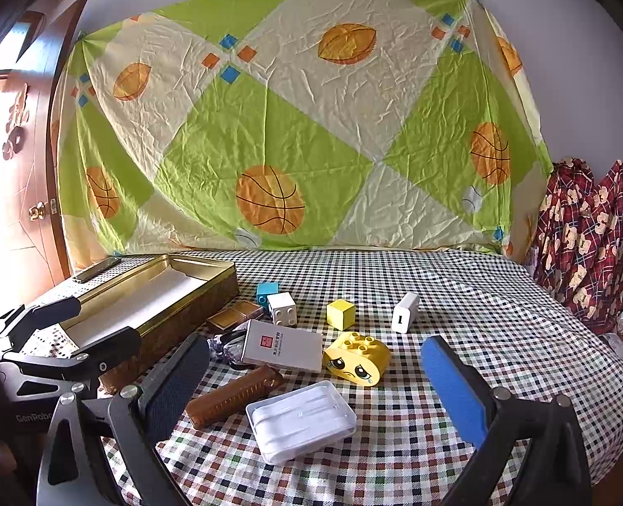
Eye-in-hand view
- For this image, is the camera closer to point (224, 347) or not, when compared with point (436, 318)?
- yes
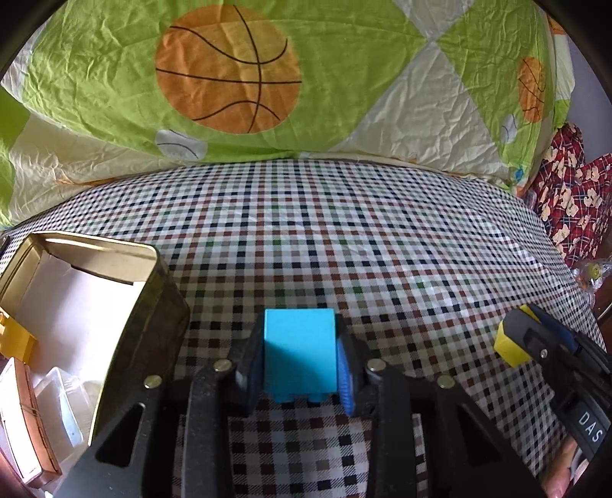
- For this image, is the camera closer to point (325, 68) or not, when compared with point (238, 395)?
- no
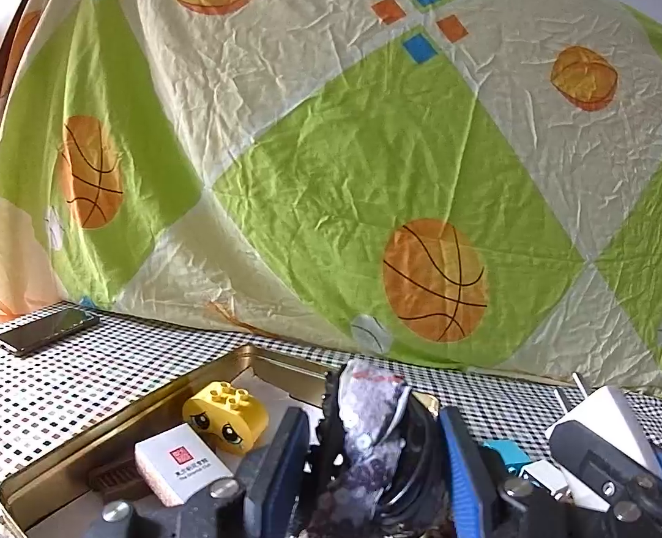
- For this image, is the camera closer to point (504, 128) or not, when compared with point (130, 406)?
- no
